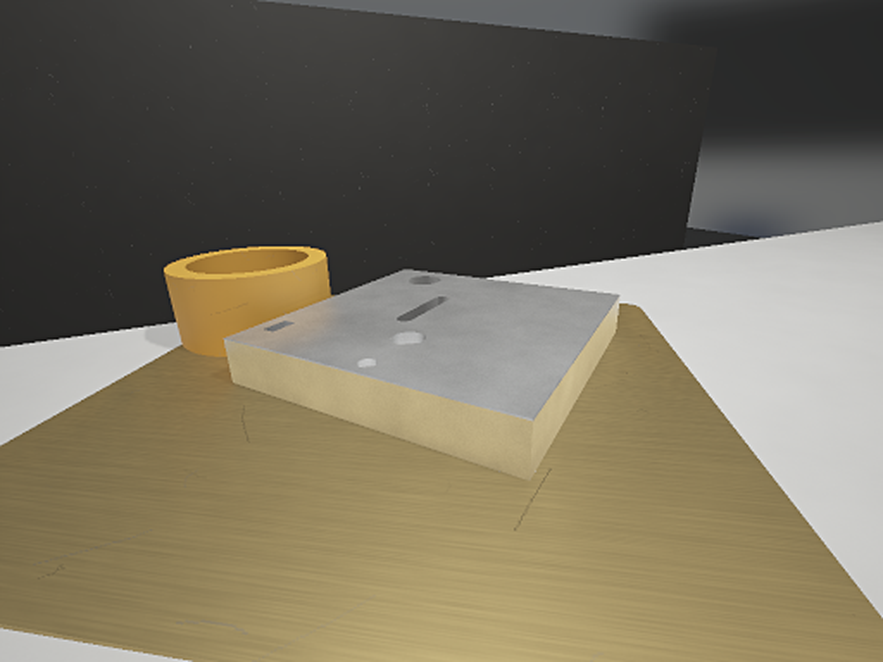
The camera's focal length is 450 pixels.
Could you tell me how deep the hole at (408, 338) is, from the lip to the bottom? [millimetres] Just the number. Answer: 6
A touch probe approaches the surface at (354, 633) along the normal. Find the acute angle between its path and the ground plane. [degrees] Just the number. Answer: 90
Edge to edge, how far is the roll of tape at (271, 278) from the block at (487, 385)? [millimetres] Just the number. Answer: 6
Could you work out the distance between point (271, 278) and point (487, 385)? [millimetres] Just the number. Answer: 154
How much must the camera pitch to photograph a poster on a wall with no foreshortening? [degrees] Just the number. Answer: 21
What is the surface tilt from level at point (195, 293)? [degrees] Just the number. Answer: 90
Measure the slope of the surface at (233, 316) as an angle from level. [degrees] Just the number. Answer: 90
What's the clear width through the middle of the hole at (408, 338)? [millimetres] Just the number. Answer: 17
